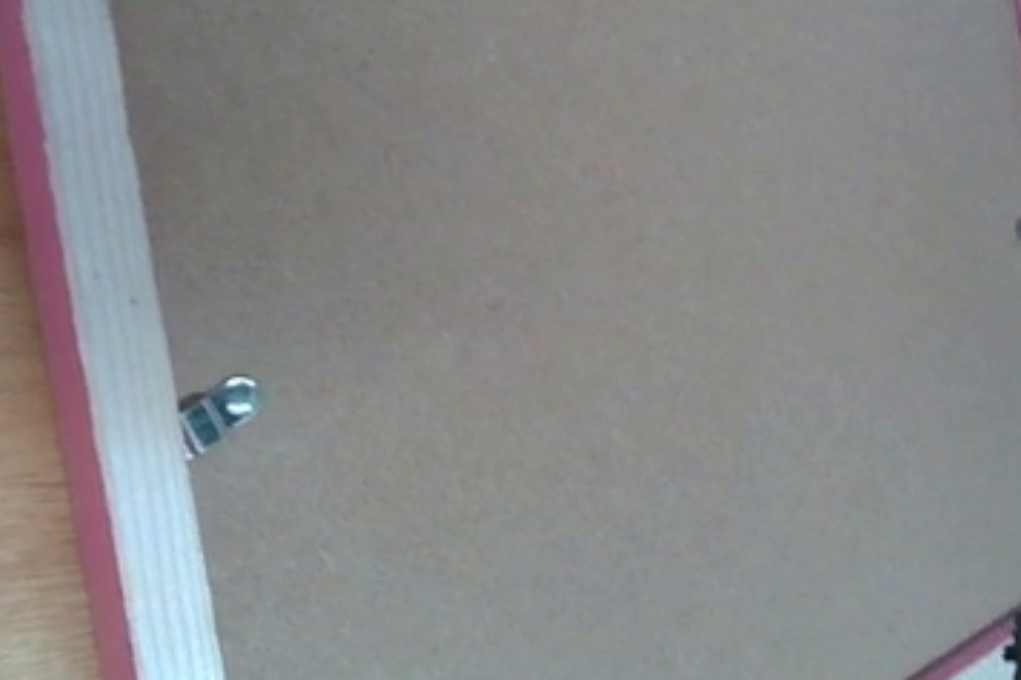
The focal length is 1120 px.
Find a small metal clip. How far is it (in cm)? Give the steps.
Position in the image: (213, 415)
Edges: (184, 434), (256, 383)
Size in the image = √((256 − 184)² + (434 − 383)²) = 88 px
Physical size ≈ 1.6 cm
Distance = focal length × physical size ÷ size in the image = 1120 × 1.6 ÷ 88 = 20.4 cm
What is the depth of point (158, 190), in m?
0.199
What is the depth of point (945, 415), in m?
0.345
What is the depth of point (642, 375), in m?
0.268
